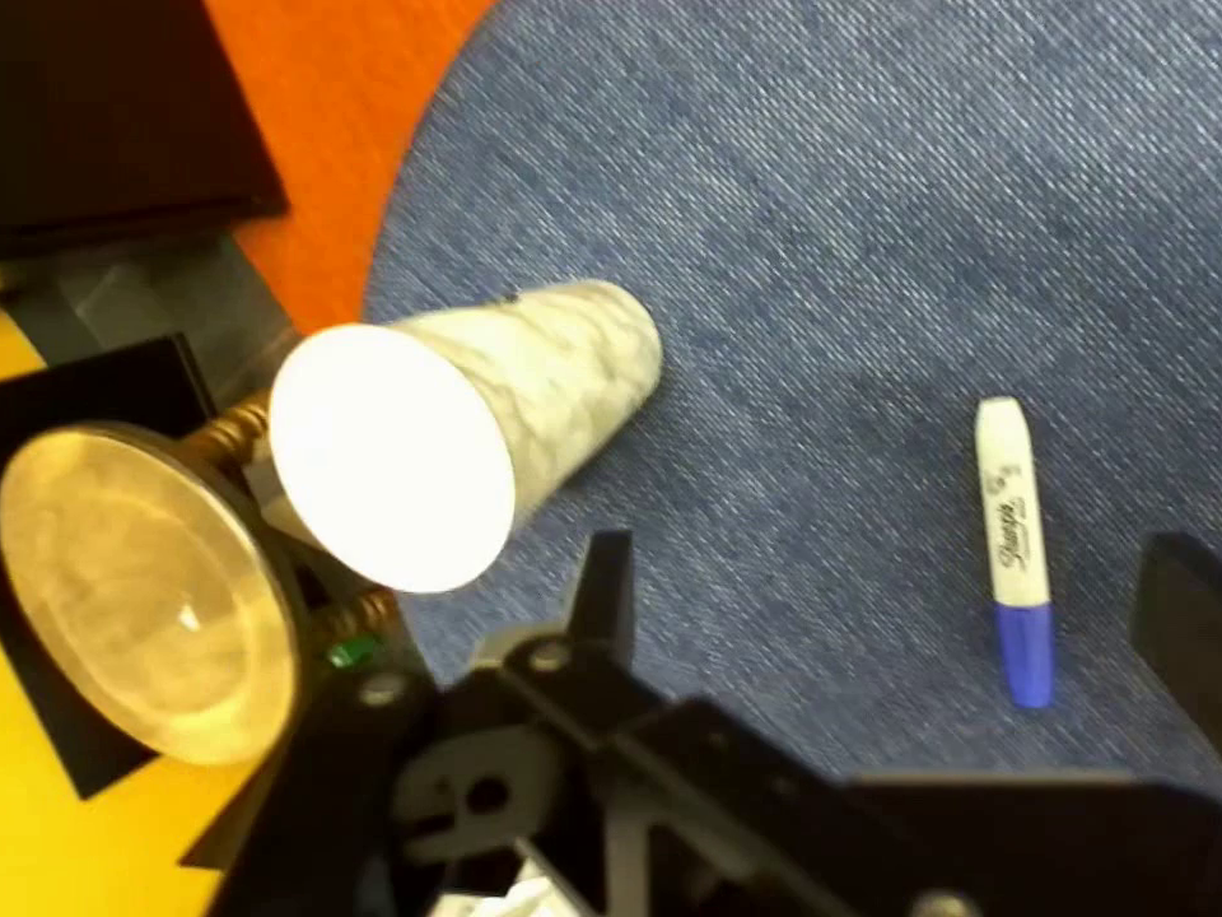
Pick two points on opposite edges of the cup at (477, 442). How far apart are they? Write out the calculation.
Actual size ≈ 13.5 cm
Edges: (279, 480), (633, 413)
Apparent size = √((633 − 279)² + (480 − 413)²) = 360 px
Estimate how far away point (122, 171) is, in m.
1.061
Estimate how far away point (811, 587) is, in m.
0.430
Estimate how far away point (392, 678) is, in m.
0.108
